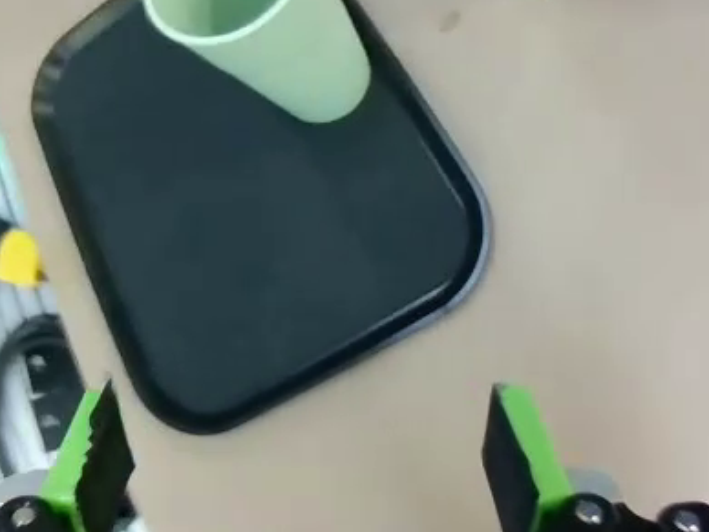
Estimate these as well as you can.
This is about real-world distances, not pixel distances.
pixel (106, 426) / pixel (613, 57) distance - 38.0 cm.
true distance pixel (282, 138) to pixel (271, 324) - 12.4 cm.
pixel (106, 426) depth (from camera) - 12.3 cm.
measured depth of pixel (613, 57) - 39.0 cm.
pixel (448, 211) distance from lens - 40.1 cm.
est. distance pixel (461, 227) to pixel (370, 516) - 18.8 cm.
